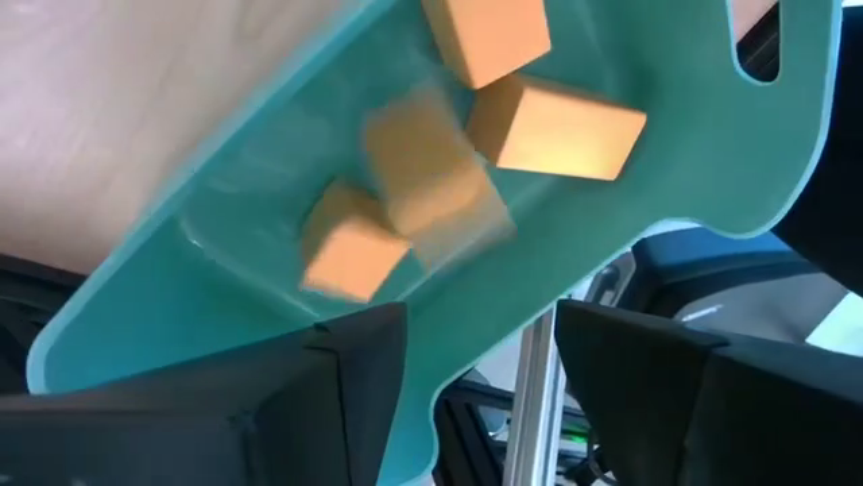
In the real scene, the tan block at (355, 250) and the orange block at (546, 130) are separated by 0.08m, point to point.
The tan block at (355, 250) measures 0.04m across.
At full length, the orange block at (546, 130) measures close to 0.07m.
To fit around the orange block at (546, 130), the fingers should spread 0.03m.
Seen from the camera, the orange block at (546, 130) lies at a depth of 0.16m.
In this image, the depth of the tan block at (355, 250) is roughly 0.16m.
